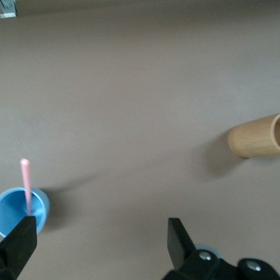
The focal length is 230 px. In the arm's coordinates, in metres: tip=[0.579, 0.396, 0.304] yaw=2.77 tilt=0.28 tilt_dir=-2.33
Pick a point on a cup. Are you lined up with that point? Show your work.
Cup: pixel (12, 212)
Going straight down, the gripper lands at: (97, 190)
Gap right in the image ≈ -0.153 m
Gap up in the image ≈ -0.033 m
Image right, in the arm's axes = (cos(yaw), sin(yaw)) = (cos(2.77), sin(2.77)) = (-0.932, 0.363)
Image up, in the arm's axes = (-sin(yaw), cos(yaw)) = (-0.363, -0.932)
Move = gap right × image right + gap up × image up = -0.153 × (-0.932, 0.363) + (-0.033) × (-0.363, -0.932) = (0.155, -0.025) m
Target = tip + move = (0.579, 0.396) + (0.155, -0.025) = (0.734, 0.371) m
Distance to move = √(0.155² + (-0.025)²) = 0.157 m
Lined up (within 0.02 m)? 0.157 ≥ 0.02, so no
